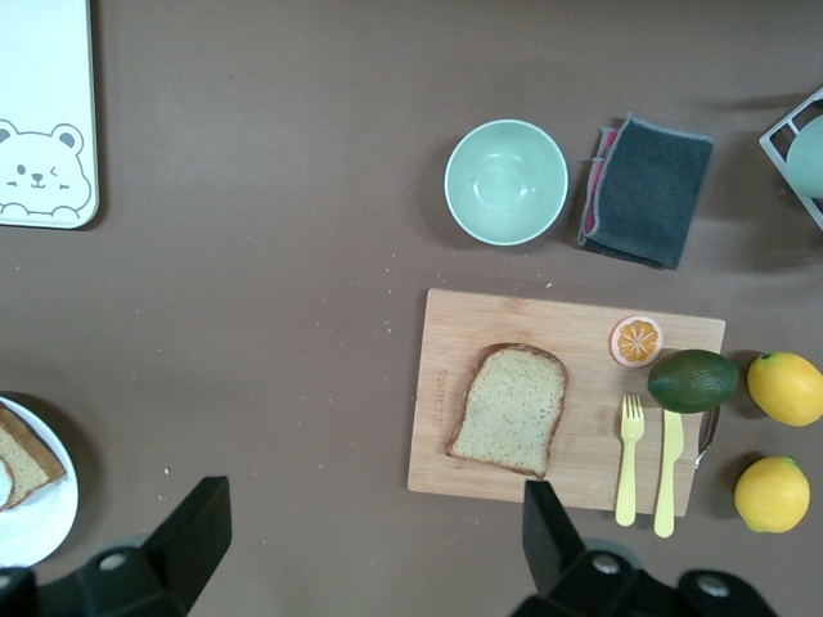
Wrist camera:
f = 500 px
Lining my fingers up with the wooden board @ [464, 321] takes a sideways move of 6.9 cm right.
